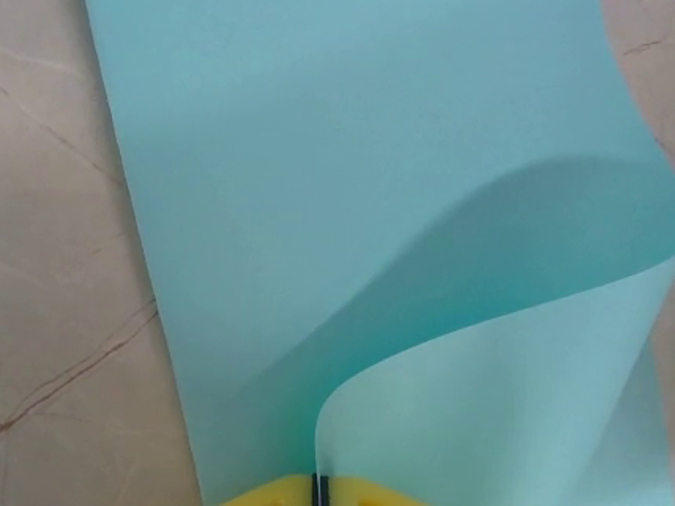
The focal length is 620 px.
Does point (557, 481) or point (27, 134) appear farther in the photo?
point (557, 481)

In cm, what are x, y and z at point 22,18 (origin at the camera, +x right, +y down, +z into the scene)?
(-4.0, -3.0, 7.8)

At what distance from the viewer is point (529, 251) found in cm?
11.4

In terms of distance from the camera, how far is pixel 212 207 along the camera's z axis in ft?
0.29

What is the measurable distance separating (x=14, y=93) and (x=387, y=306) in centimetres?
6.1

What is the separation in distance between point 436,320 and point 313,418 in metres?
0.03

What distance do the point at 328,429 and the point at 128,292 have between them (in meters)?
0.04

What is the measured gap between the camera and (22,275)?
77 mm

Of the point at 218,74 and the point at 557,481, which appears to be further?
the point at 557,481

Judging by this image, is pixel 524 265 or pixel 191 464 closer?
pixel 191 464

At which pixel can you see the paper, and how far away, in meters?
[343,134], 0.098 meters

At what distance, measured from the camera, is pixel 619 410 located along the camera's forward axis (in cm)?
12.4

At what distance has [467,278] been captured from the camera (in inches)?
4.24

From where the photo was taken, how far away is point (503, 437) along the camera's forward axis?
10.8cm

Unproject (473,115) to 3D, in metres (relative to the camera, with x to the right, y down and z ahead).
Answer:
(0.024, -0.024, 0.109)

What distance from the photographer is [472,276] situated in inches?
4.26

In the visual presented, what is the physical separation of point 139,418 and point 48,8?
5.5 centimetres

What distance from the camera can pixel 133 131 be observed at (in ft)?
0.28
